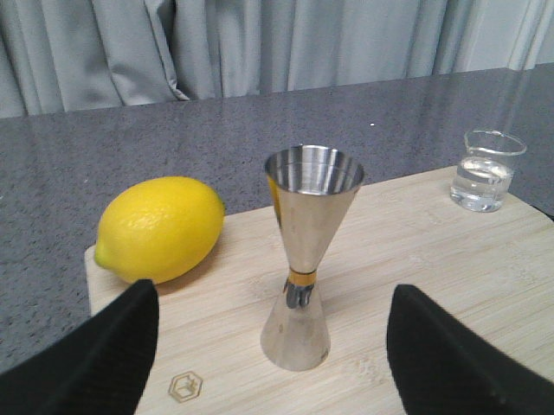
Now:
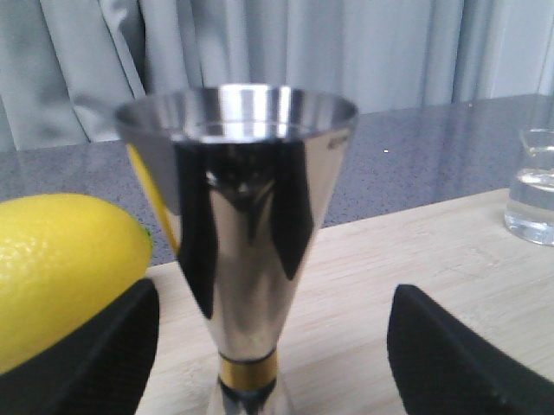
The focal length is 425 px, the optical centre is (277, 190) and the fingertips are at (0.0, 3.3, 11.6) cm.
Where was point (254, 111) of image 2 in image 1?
[317, 158]
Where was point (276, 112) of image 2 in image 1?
[328, 160]
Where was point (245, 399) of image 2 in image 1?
[299, 291]
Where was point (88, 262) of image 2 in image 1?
[201, 219]
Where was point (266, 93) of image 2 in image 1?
[324, 151]
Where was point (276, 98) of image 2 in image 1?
[329, 153]
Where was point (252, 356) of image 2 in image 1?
[305, 270]
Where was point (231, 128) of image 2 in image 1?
[306, 165]
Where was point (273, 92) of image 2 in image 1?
[328, 151]
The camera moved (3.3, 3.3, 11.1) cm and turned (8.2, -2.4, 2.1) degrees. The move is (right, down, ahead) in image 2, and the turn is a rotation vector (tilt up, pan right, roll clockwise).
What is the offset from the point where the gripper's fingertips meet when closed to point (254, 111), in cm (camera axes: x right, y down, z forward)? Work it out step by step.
In image 1: (317, 158)
Lens distortion: small
Corrected for the turn = (317, 158) rotated by (-8.2, 2.4, -2.1) degrees = (335, 217)
Parallax in y = 217 - 111 = 106 px
Pixels from centre = 217 - 190 = 27 px
Depth = (focal length * move down - pixels from centre * move ahead) / parallax = (425 * 3.3 - 27 * 11.1) / 106 = (1402.5 - 299.7) / 106 = 1102.8 / 106 = 10.4 cm
Right of the camera = (x - centre x) * depth / focal length = (254 - 277) * 10.4 / 425 = -0.6 cm
Down from the camera = (y - centre y) * depth / focal length = (111 - 190) * 10.4 / 425 = -1.9 cm
From the fingertips = (right, down, depth) - fingertips = (-0.6, -1.9, 10.4) - (0.0, 3.3, 11.6) = (-0.6, -5.2, -1.2) cm
Would the fingertips close on that exact spot? no
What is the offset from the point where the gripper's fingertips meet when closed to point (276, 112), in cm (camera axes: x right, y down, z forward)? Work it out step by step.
In image 1: (328, 160)
Lens distortion: small
Corrected for the turn = (328, 160) rotated by (-8.2, 2.4, -2.1) degrees = (346, 219)
Parallax in y = 219 - 112 = 107 px
Pixels from centre = 219 - 190 = 29 px
Depth = (focal length * move down - pixels from centre * move ahead) / parallax = (425 * 3.3 - 29 * 11.1) / 107 = (1402.5 - 321.9) / 107 = 1080.6 / 107 = 10.1 cm
Right of the camera = (x - centre x) * depth / focal length = (276 - 277) * 10.1 / 425 = 0.0 cm
Down from the camera = (y - centre y) * depth / focal length = (112 - 190) * 10.1 / 425 = -1.9 cm
From the fingertips = (right, down, depth) - fingertips = (0.0, -1.9, 10.1) - (0.0, 3.3, 11.6) = (0.0, -5.2, -1.5) cm
Would the fingertips close on that exact spot? no
